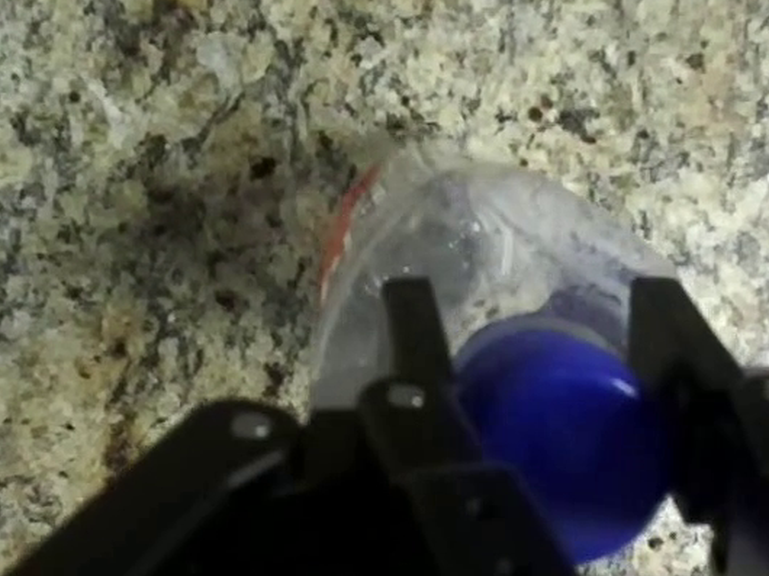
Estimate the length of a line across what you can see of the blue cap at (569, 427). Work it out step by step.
Real size ≈ 3.5 cm
Endpoints: (488, 326), (647, 523)
Size in pixels = √((647 − 488)² + (523 − 326)²) = 253 px
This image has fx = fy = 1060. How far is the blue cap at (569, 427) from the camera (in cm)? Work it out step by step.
Distance = focal length × real size ÷ size in pixels = 1060 × 3.5 ÷ 253 = 14.7 cm
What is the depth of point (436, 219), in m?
0.192
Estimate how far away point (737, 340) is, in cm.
33.3
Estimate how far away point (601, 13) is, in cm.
31.4
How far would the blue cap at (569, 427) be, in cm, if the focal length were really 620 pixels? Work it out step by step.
Distance = focal length × real size ÷ size in pixels = 620 × 3.5 ÷ 253 = 8.6 cm
